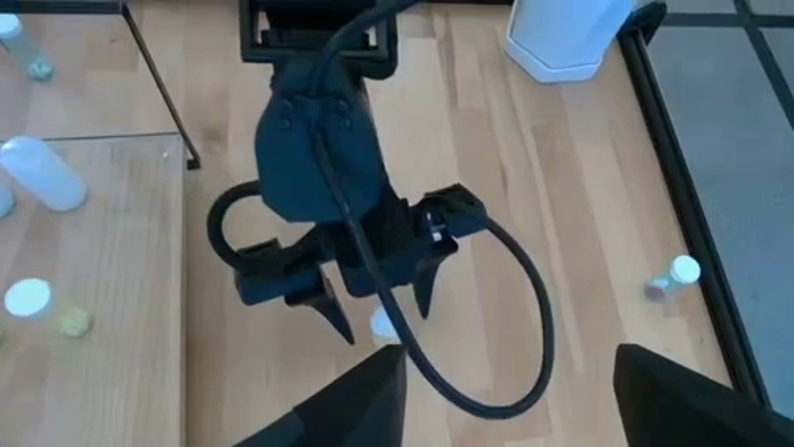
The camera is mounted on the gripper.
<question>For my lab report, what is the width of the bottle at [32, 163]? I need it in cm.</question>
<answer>3.3 cm</answer>
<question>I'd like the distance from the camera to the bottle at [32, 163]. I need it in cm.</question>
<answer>37.6 cm</answer>
